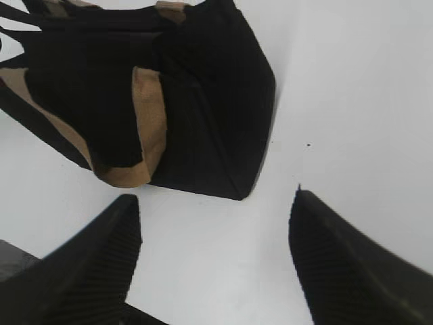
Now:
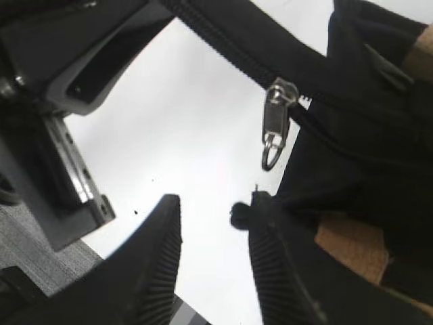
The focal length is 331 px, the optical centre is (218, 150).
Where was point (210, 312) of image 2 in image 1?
[36, 250]
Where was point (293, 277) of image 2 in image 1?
on the gripper
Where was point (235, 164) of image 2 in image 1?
hidden
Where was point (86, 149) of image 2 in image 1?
out of view
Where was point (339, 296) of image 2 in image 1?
on the gripper
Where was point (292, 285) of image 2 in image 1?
on the gripper
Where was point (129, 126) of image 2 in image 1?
out of view
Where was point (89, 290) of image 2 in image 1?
on the gripper
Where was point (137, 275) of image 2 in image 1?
on the gripper
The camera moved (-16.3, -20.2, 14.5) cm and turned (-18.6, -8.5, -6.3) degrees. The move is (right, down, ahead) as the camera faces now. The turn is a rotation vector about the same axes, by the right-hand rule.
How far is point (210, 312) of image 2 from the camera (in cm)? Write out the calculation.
Same point in image 1: (36, 250)
Lens distortion: small
With the camera's turn undone = (36, 250) rotated by (18.6, 8.5, 6.3) degrees = (97, 121)
Shift in y = 121 - 312 = -191 px
Pixels from centre = 121 - 150 = -29 px
Depth = (focal length * move down - pixels from centre * move ahead) / shift = (331 * (-20.2) - (-29) * 14.5) / (-191) = (-6686.2 - (-420.5)) / (-191) = -6265.7 / (-191) = 32.8 cm
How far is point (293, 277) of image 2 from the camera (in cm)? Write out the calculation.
Same point in image 1: it moves with the camera, so can't triangulate
Estimated depth ~ 7.0 cm
